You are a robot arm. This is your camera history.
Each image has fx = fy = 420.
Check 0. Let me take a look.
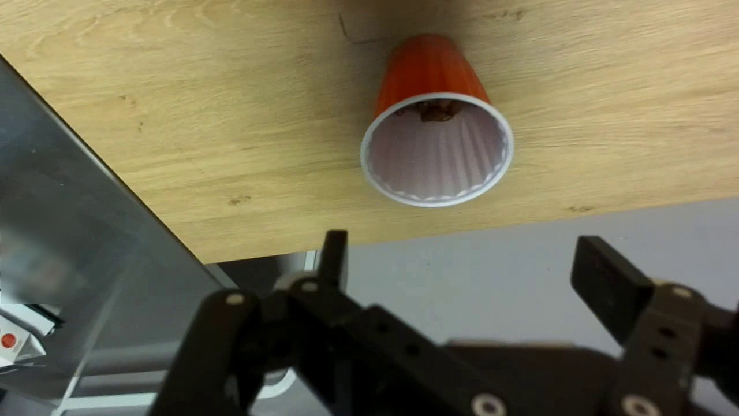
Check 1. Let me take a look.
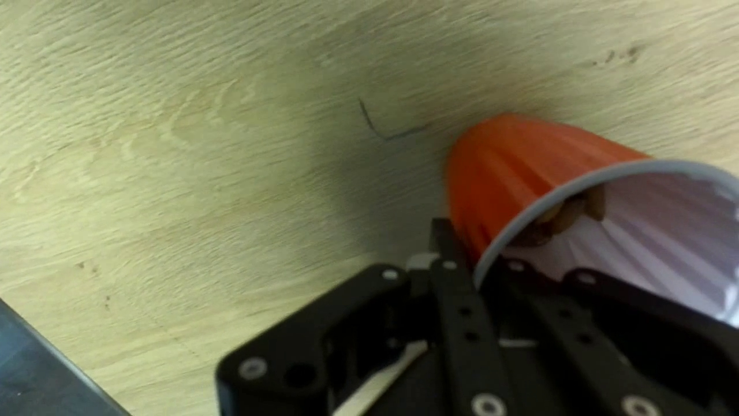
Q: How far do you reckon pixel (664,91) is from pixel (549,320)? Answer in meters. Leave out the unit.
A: 0.180
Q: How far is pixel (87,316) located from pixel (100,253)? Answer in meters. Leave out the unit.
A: 0.062
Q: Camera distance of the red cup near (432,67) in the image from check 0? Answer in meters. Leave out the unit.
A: 0.269
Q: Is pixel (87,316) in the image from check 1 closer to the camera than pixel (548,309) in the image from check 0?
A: yes
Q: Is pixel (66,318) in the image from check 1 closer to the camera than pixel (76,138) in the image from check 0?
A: yes
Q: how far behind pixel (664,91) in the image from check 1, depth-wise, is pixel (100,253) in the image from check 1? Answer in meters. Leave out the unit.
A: 0.061
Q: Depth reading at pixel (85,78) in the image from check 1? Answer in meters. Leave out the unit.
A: 0.218
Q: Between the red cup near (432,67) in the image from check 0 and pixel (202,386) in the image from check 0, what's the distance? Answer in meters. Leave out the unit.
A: 0.236
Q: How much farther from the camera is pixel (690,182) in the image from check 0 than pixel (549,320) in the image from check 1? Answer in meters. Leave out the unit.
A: 0.338
